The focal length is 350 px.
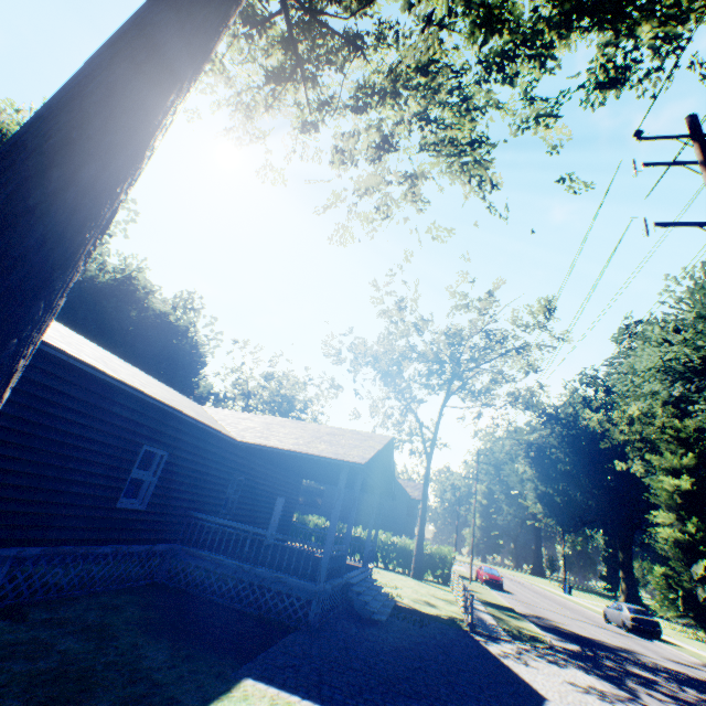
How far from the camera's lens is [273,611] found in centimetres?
984

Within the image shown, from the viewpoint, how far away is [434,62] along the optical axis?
41.7 feet

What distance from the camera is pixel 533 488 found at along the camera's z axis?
6156 cm

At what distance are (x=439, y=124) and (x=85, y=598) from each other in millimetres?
14532

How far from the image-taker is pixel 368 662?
8320 millimetres

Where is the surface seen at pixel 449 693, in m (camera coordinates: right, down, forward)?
(2.09, 7.37, 7.65)

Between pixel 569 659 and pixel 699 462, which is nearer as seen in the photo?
pixel 569 659

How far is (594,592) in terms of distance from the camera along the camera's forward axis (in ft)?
228

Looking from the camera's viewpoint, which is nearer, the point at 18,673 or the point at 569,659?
the point at 18,673

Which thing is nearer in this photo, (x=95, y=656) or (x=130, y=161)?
(x=130, y=161)

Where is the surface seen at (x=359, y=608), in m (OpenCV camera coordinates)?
(0.21, 8.66, 11.98)

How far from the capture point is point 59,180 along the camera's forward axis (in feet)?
6.75

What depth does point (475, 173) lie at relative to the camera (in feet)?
33.0

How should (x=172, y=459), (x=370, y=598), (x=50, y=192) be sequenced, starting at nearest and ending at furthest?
(x=50, y=192)
(x=172, y=459)
(x=370, y=598)

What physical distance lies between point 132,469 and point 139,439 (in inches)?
30.5

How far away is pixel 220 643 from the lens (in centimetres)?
748

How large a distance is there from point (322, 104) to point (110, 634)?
15.4 m

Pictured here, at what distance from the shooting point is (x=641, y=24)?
6.23 metres

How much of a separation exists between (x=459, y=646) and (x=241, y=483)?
9.60m

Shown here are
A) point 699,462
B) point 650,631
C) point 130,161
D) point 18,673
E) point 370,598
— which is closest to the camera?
point 130,161

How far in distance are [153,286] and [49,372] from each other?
3671 cm

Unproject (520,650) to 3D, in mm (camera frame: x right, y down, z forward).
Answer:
(5855, 10415, 12367)

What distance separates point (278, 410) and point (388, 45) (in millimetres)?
57725
